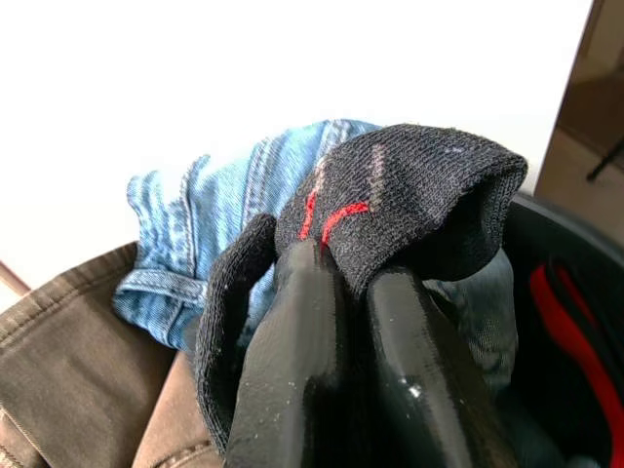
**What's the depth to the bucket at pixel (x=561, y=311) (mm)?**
220 millimetres

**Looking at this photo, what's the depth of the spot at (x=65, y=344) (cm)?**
19.2 centimetres

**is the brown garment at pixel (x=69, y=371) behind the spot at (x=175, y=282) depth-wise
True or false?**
false

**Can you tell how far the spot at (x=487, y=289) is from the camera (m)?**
0.172 metres

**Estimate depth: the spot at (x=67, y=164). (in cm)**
35.8 centimetres

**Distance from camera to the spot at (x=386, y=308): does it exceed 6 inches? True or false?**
false

